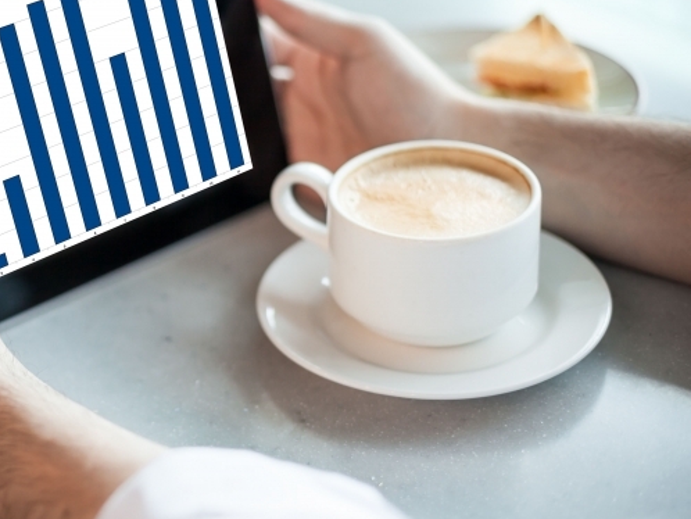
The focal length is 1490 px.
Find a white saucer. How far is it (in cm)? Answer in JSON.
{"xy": [434, 368], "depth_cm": 66.3}
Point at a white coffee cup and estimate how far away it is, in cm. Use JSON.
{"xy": [421, 265], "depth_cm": 64.3}
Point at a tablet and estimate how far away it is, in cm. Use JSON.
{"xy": [33, 61], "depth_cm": 67.9}
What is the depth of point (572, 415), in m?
0.65
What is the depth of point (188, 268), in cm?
75.9
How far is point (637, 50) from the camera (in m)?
0.94
